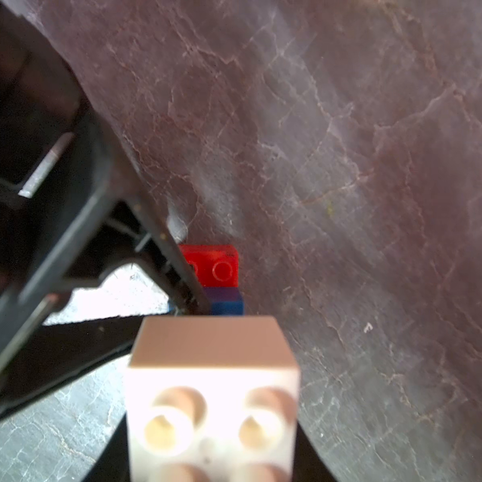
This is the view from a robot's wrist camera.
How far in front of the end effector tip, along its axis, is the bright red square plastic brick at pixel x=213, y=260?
Around 0.047 m
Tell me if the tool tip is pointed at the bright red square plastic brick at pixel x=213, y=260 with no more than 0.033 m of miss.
Yes
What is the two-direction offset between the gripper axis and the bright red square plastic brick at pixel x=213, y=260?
0.004 m to the right, then 0.022 m up
